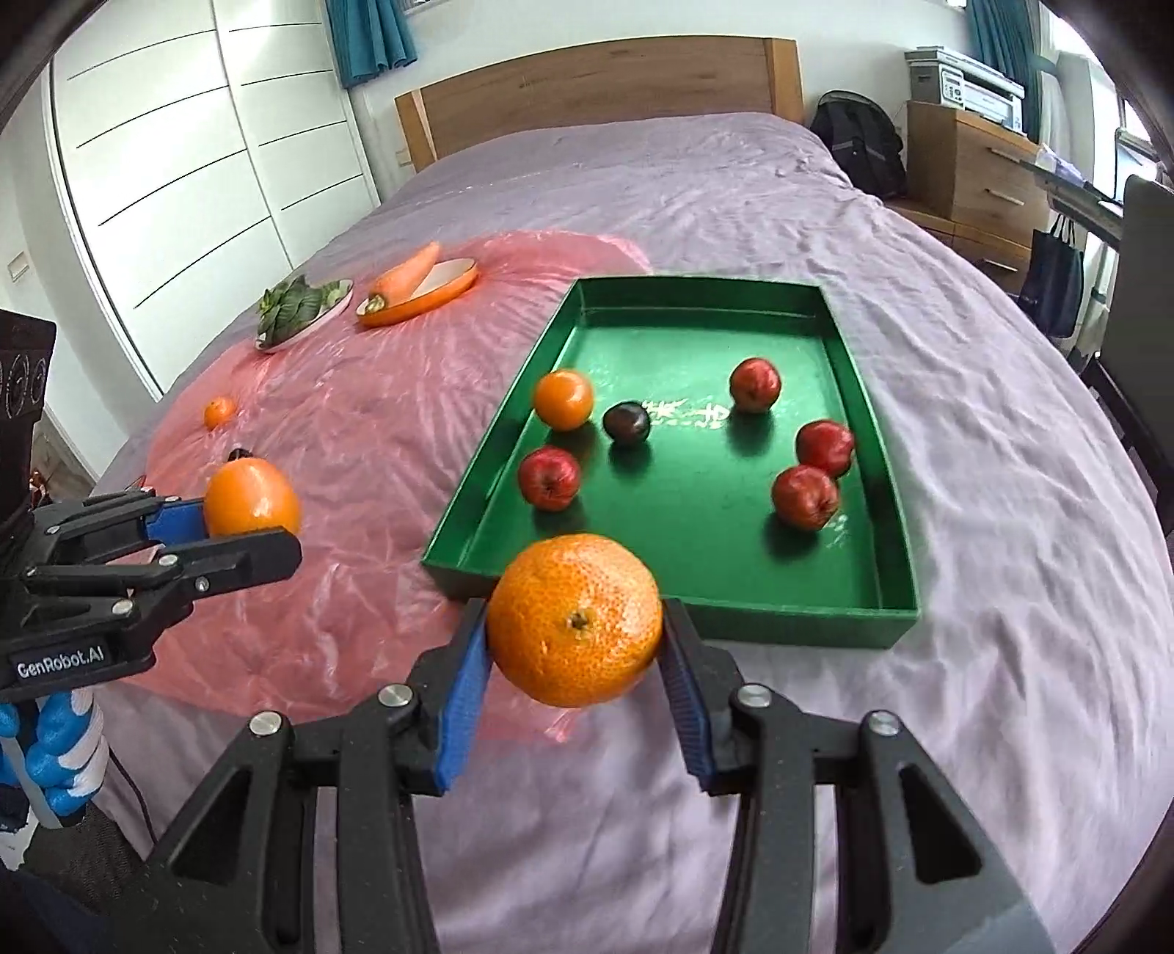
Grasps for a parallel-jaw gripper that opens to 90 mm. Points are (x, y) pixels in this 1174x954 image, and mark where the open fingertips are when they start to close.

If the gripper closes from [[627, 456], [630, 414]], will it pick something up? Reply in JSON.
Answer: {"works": true}

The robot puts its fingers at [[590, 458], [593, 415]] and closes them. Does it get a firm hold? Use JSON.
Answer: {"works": false, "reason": "slips"}

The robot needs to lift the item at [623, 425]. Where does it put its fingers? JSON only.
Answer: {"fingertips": [[584, 456], [663, 409]]}

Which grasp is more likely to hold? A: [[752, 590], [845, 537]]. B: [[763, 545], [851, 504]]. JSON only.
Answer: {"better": "B", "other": "slips"}

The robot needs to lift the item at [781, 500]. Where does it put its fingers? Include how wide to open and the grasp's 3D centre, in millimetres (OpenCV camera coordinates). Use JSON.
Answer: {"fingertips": [[749, 492], [850, 530]], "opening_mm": 57, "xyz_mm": [114, 9, 207]}

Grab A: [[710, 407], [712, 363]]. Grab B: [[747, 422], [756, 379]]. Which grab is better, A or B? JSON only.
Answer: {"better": "B", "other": "misses"}

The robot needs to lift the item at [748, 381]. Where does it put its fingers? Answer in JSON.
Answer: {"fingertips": [[705, 396], [798, 407]]}

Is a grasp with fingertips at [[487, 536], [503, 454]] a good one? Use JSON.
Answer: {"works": false, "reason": "misses"}

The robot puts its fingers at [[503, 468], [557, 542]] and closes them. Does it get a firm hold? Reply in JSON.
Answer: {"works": false, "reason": "slips"}

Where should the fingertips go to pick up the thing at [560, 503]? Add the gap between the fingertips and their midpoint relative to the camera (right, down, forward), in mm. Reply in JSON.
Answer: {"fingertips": [[505, 505], [599, 476]], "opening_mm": 53, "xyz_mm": [-11, -1, 244]}

